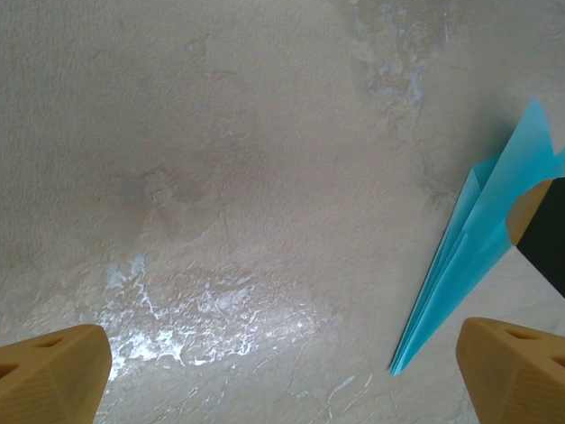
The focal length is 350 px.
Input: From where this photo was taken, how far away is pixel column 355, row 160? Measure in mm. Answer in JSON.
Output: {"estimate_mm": 182}
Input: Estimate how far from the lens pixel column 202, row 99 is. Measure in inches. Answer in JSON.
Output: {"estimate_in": 5.5}
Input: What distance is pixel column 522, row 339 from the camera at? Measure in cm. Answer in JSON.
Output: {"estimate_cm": 7.7}
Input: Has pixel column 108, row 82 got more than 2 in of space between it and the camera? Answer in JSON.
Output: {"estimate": true}
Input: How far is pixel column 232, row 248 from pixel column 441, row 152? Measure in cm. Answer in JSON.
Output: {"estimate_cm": 14.4}
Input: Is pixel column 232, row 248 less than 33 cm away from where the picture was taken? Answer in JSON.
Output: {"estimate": true}
